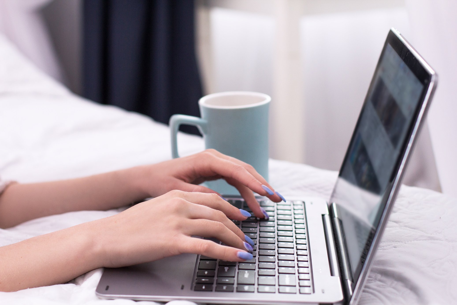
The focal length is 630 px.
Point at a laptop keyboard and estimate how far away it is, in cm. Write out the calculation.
Position in the image: (267, 253)
Opposite edges: (196, 290), (305, 228)
Size in the image = √((305 − 196)² + (290 − 228)²) = 125 px
Physical size ≈ 11.1 cm
Distance from the camera = focal length × physical size ÷ size in the image = 630 × 11.1 ÷ 125 = 55.9 cm
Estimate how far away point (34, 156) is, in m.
0.859
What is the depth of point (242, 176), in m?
0.636
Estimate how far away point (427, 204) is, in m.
0.669
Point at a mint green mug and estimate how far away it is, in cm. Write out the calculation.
Position in the image: (231, 130)
Opposite edges: (174, 115), (267, 150)
Size in the image = √((267 − 174)² + (150 − 115)²) = 99 px
Physical size ≈ 11.1 cm
Distance from the camera = focal length × physical size ÷ size in the image = 630 × 11.1 ÷ 99 = 70.6 cm
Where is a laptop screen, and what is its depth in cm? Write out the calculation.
Position in the image: (378, 148)
Opposite edges: (354, 280), (405, 48)
Size in the image = √((405 − 354)² + (280 − 48)²) = 238 px
Physical size ≈ 20.8 cm
Distance from the camera = focal length × physical size ÷ size in the image = 630 × 20.8 ÷ 238 = 55.1 cm
